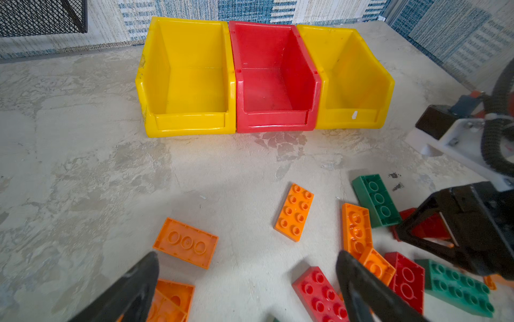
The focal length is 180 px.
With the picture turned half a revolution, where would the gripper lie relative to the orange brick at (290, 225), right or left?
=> right
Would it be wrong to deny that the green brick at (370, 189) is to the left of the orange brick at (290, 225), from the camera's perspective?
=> no
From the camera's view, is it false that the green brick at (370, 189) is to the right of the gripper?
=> no
